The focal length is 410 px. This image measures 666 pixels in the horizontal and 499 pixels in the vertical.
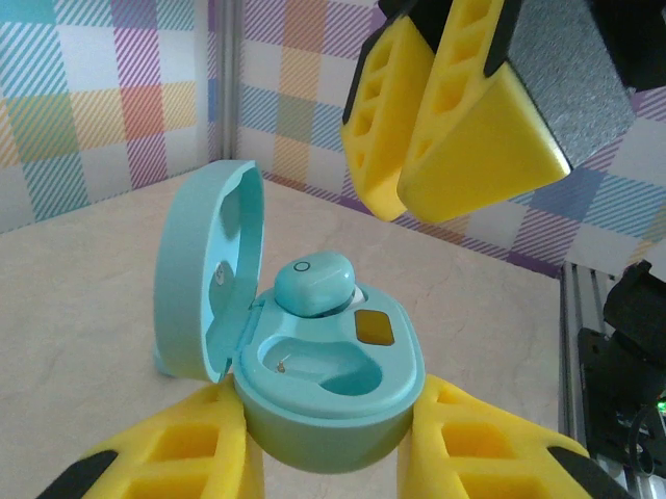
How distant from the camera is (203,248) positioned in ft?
0.200

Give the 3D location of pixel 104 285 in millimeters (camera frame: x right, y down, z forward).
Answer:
(-266, 41, 486)

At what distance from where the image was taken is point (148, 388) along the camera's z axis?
37.0 cm

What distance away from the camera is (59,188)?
24.55 inches

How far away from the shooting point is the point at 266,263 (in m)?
0.576

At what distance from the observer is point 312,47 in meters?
0.778

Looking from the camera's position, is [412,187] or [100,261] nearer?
[412,187]

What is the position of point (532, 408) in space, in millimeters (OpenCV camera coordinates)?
(210, 161, 414)

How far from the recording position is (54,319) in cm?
42.7

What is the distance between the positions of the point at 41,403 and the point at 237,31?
0.752m

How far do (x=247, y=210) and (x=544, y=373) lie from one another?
469 millimetres

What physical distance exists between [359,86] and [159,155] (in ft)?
2.415

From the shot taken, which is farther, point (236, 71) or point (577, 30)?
point (236, 71)

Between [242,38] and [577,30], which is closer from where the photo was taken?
[577,30]

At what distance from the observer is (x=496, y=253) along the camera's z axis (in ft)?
2.518

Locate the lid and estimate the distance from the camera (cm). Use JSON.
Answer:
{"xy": [199, 282], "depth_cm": 6.0}

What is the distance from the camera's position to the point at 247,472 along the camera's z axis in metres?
0.063

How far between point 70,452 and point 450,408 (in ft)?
1.140
